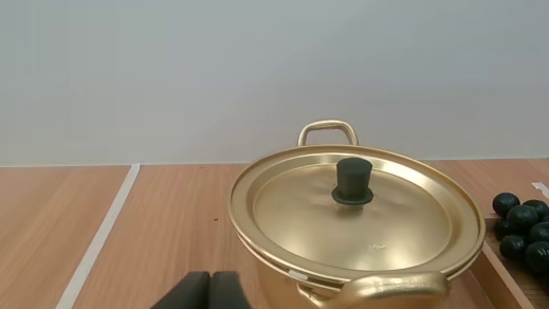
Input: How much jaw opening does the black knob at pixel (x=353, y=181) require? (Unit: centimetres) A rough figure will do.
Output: Just about 2 centimetres.
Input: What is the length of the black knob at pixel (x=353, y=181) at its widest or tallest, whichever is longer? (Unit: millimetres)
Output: It's about 31 millimetres long.
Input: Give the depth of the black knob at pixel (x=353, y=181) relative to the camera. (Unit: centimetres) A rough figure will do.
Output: Looks like 27 centimetres.
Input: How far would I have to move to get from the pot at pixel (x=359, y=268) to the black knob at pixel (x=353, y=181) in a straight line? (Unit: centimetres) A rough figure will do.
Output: They're about 6 centimetres apart.
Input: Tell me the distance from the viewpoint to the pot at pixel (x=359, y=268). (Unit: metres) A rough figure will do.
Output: It's 0.23 metres away.
